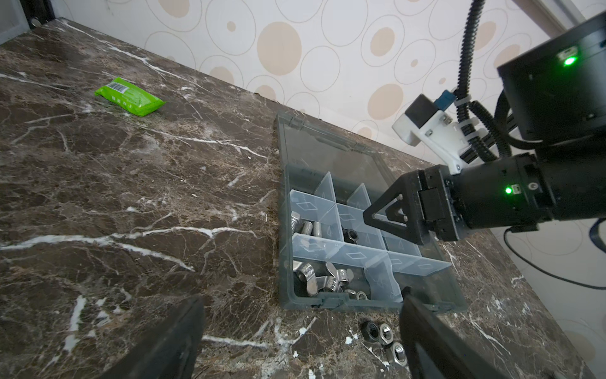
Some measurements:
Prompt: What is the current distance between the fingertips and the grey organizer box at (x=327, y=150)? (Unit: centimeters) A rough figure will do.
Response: Approx. 44 centimeters

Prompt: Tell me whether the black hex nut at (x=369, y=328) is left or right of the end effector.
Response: Right

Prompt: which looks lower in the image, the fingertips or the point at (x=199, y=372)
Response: The point at (x=199, y=372)

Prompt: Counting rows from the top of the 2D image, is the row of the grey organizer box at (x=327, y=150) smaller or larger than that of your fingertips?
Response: Smaller

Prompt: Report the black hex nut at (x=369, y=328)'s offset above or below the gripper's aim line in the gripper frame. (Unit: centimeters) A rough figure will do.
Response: Down: 19 centimeters

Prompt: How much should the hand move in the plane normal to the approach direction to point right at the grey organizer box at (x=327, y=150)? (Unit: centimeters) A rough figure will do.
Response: Right: 7 centimeters, down: 6 centimeters

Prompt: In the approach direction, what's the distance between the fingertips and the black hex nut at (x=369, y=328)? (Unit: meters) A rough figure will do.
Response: Approx. 0.11 meters

